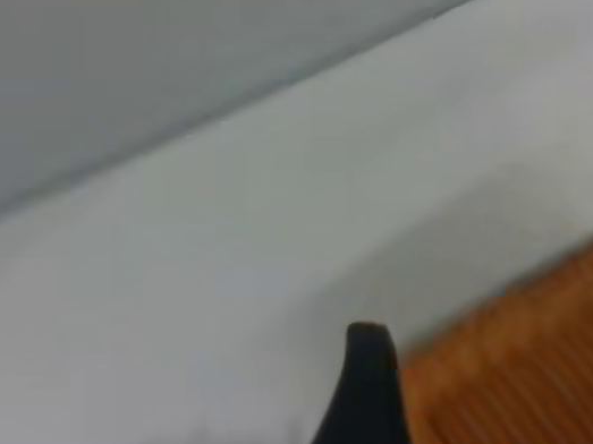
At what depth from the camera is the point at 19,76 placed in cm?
47.1

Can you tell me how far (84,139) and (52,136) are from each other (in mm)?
31

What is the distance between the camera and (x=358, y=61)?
2.107ft

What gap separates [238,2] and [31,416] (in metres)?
0.340

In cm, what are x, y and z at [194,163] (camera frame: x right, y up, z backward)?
(-8.7, 5.0, -59.2)

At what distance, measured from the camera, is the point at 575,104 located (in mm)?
620

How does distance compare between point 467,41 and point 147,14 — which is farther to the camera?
point 467,41

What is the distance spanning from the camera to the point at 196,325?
0.534m

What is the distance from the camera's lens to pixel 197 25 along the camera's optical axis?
20.44 inches

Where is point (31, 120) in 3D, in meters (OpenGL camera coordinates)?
(-0.197, 0.076, -0.519)

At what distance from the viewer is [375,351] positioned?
0.112 meters

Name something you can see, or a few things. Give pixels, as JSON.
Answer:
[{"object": "brown basket", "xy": [538, 364]}]

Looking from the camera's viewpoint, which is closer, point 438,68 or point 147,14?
point 147,14

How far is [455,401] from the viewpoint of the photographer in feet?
1.689

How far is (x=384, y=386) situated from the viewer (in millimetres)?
102

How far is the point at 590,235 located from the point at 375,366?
51.5cm

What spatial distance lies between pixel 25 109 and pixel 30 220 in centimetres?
10.6
